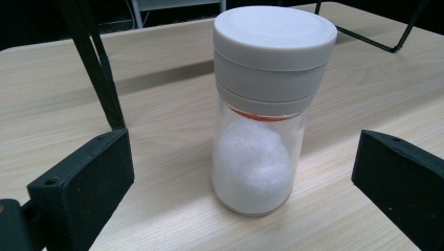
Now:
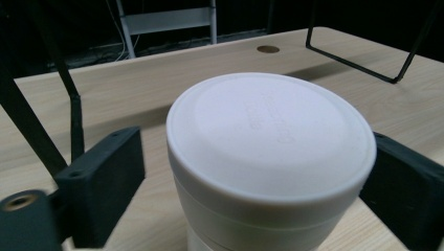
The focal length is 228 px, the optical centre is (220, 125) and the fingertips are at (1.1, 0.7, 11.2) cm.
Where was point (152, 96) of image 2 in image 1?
[172, 59]
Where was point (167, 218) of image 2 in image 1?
[190, 144]
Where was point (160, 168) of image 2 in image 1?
[183, 112]
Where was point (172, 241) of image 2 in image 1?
[196, 159]
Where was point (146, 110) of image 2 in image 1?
[168, 68]
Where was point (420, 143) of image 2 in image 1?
[407, 100]
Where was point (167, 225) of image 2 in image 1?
[190, 149]
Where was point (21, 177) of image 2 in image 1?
[70, 115]
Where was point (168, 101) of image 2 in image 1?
[187, 62]
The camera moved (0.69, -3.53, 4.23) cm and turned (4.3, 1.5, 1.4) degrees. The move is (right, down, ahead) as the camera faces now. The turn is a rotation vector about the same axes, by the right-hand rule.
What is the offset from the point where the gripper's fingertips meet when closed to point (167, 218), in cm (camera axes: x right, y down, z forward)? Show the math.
Match in image 1: (190, 144)
Lens distortion: small
Without the rotation = (190, 144) rotated by (-4.3, -1.5, -1.4) degrees = (184, 162)
Disparity in y = 162 - 218 = -56 px
Pixels from centre = 162 - 125 = 37 px
Depth = (focal length * move down - pixels from centre * move ahead) / disparity = (228 * (-3.53) - 37 * 4.23) / (-56) = (-804.84 - 156.51) / (-56) = -961.35 / (-56) = 17.2 cm
Right of the camera = (x - centre x) * depth / focal length = (167 - 220) * 17.2 / 228 = -4.0 cm
Down from the camera = (y - centre y) * depth / focal length = (218 - 125) * 17.2 / 228 = 7.0 cm
Offset = (right, down, depth) - fingertips = (-4.0, 7.0, 17.2) - (1.1, 0.7, 11.2) = (-5.1, 6.3, 6.0) cm
Between the fingers? no
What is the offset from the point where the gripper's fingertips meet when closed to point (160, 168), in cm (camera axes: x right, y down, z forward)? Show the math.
Match in image 1: (183, 112)
Lens distortion: small
Without the rotation = (183, 112) rotated by (-4.3, -1.5, -1.4) degrees = (177, 130)
Disparity in y = 130 - 168 = -38 px
Pixels from centre = 130 - 125 = 5 px
Depth = (focal length * move down - pixels from centre * move ahead) / disparity = (228 * (-3.53) - 5 * 4.23) / (-38) = (-804.84 - 21.15) / (-38) = -825.99 / (-38) = 21.7 cm
Right of the camera = (x - centre x) * depth / focal length = (160 - 220) * 21.7 / 228 = -5.7 cm
Down from the camera = (y - centre y) * depth / focal length = (168 - 125) * 21.7 / 228 = 4.1 cm
Offset = (right, down, depth) - fingertips = (-5.7, 4.1, 21.7) - (1.1, 0.7, 11.2) = (-6.8, 3.4, 10.5) cm
Between the fingers? no
